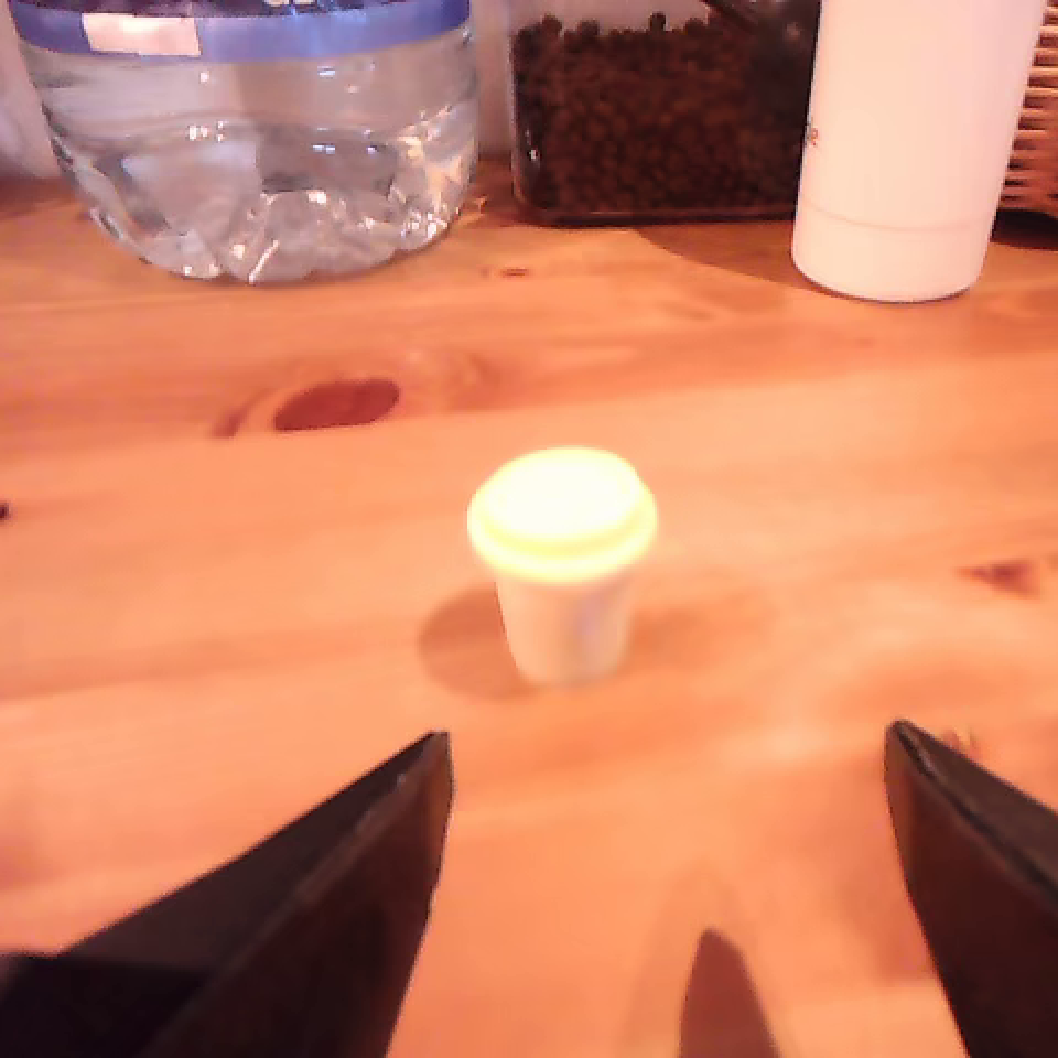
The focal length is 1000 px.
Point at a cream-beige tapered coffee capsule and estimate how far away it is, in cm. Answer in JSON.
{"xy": [560, 523], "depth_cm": 18.3}
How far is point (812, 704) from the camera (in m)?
0.20
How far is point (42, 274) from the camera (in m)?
0.37
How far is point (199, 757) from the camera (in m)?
0.19
